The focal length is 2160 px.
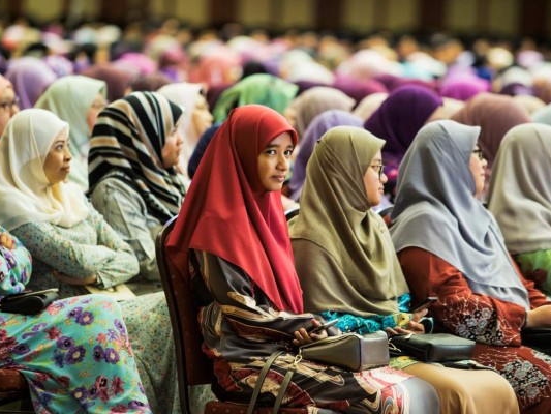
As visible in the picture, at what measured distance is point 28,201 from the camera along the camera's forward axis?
7.36m

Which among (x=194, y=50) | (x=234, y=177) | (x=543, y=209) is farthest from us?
(x=194, y=50)

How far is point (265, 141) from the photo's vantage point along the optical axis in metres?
6.39

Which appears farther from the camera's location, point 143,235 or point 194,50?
point 194,50

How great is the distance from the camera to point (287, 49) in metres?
32.2

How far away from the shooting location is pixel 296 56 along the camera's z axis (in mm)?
26284

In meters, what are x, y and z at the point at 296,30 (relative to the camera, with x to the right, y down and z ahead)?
(0.42, -3.55, 43.58)

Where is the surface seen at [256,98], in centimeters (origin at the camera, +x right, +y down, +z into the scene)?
(-12, -69, 1382)

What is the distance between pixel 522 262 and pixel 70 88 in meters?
3.13

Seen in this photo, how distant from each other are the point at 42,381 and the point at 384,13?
40.6 metres

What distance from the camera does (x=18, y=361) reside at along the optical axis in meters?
6.19

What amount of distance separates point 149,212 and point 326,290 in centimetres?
182

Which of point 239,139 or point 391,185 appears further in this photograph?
point 391,185

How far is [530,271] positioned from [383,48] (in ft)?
76.3

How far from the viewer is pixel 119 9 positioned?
47.6 meters

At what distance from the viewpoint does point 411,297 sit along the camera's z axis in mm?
7534

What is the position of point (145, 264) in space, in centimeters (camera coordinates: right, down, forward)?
(-49, 22, 811)

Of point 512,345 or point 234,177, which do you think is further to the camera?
point 512,345

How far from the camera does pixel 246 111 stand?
256 inches

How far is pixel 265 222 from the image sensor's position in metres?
6.48

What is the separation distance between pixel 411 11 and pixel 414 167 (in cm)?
3863

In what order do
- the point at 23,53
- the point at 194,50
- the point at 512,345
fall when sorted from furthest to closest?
the point at 194,50
the point at 23,53
the point at 512,345

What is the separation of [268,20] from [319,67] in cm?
2548
